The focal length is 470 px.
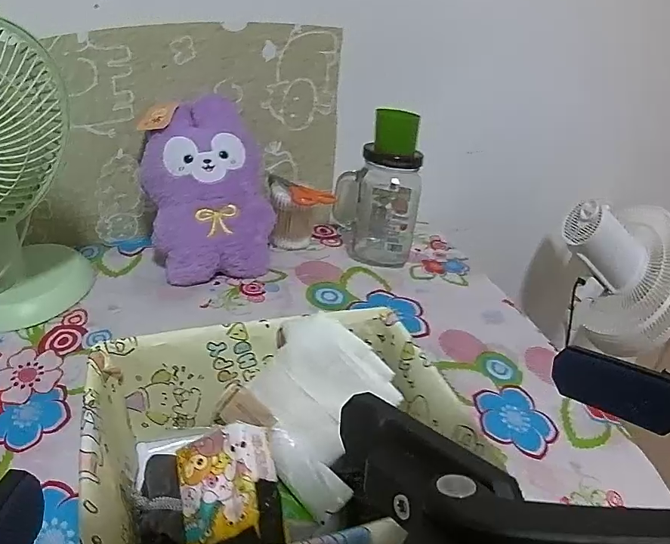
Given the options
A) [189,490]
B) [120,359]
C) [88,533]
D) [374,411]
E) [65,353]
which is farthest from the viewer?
[65,353]

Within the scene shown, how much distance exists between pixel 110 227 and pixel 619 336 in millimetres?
821

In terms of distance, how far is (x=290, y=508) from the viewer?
0.226 meters

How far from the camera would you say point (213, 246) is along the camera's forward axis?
485 mm

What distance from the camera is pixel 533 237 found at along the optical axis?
2.814 feet

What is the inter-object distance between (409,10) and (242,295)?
0.457 meters

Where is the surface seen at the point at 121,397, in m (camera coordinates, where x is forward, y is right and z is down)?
(0.255, -0.130, 0.076)

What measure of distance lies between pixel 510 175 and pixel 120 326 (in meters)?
0.669

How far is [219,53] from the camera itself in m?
0.520

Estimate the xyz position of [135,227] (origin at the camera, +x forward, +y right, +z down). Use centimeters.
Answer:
(58.2, -26.3, -6.5)

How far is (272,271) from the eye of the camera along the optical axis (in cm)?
53.9

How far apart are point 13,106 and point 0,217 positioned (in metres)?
0.110

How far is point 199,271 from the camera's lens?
0.488 metres

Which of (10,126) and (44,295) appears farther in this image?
(44,295)

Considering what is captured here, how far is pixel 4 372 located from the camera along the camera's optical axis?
1.102 feet

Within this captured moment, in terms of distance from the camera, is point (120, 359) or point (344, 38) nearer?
point (120, 359)

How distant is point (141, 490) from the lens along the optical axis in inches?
9.09

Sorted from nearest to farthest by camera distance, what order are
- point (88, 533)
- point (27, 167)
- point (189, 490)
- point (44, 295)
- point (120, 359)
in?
point (88, 533), point (189, 490), point (120, 359), point (27, 167), point (44, 295)

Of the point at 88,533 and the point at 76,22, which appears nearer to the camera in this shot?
the point at 88,533

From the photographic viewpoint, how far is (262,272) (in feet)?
1.724

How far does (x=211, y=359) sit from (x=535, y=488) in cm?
26.1

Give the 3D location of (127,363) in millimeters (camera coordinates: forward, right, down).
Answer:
(252, -122, 53)

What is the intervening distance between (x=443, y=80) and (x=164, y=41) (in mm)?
393
